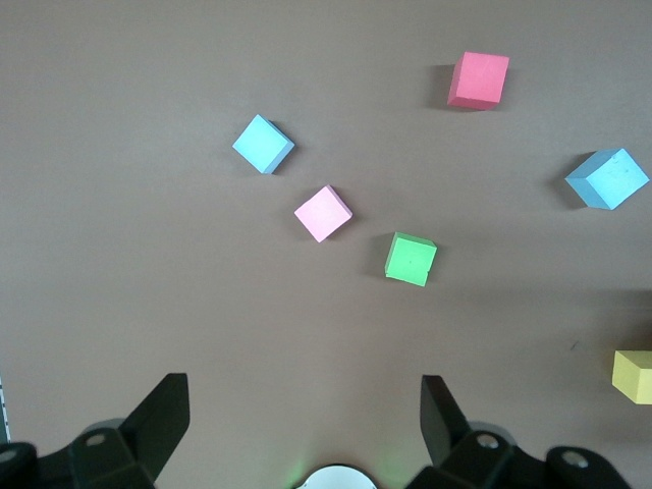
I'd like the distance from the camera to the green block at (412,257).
~58.2 cm.
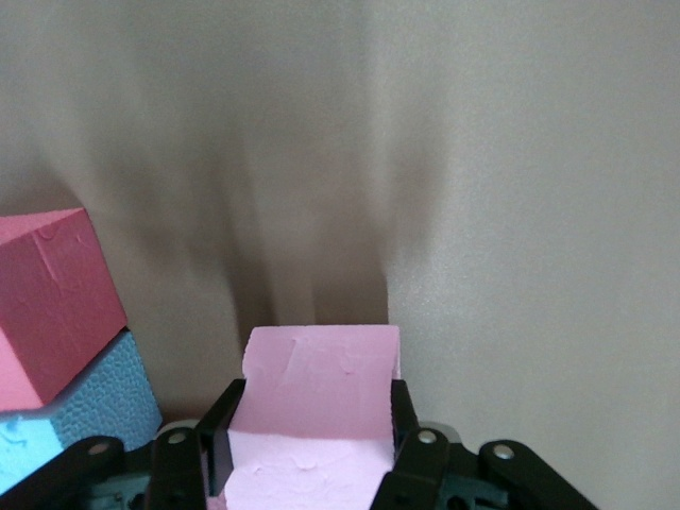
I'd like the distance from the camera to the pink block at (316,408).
~13.9 cm.
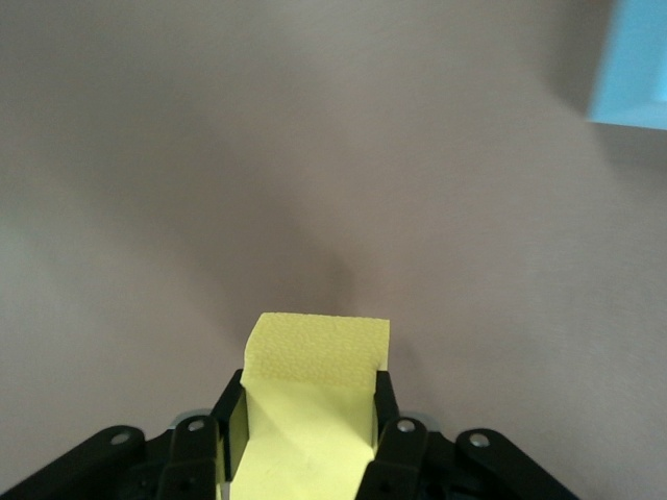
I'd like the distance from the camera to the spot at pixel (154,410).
~28.0 cm.
